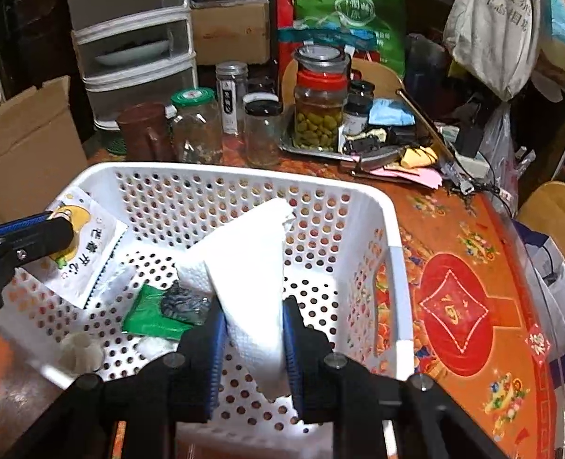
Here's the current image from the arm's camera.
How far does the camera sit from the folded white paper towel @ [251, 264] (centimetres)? 11.6
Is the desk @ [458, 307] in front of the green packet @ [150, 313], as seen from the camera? no
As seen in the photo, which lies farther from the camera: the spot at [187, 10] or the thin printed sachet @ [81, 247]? spot at [187, 10]
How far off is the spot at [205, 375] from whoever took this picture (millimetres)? 71
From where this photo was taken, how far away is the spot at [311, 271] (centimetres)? 28.2
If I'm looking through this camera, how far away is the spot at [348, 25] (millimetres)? 702
